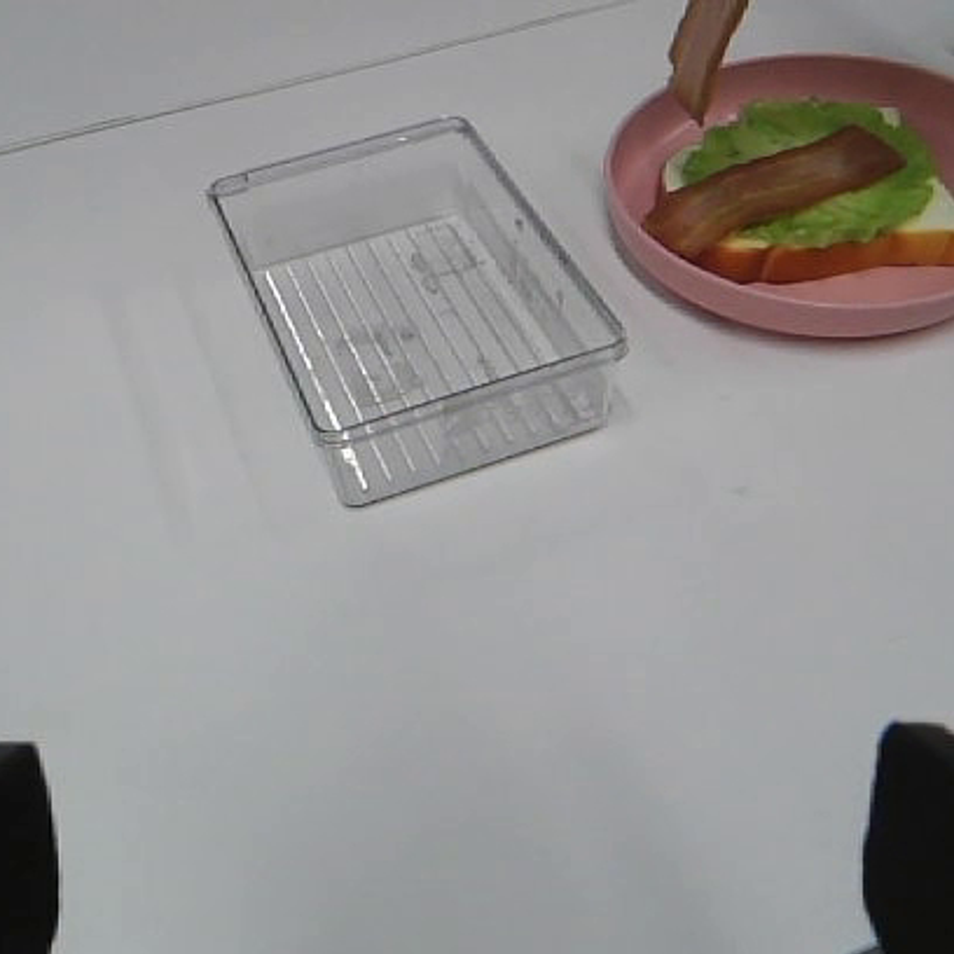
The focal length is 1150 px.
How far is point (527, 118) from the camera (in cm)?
66.4
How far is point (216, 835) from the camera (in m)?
0.386
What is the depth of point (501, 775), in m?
0.394
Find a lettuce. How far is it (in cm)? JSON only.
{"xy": [772, 127], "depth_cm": 58.8}
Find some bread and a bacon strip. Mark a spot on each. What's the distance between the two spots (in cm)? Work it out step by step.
Bread: at (938, 234), depth: about 53.7 cm
Bacon strip: at (777, 185), depth: about 54.9 cm
Offset in the image plane: about 7.6 cm
Depth offset = 54.9 - 53.7 = 1.2 cm
Total distance = sqrt(offset in the image plane^2 + depth offset^2) = sqrt(7.6^2 + 1.2^2) = 7.7 cm
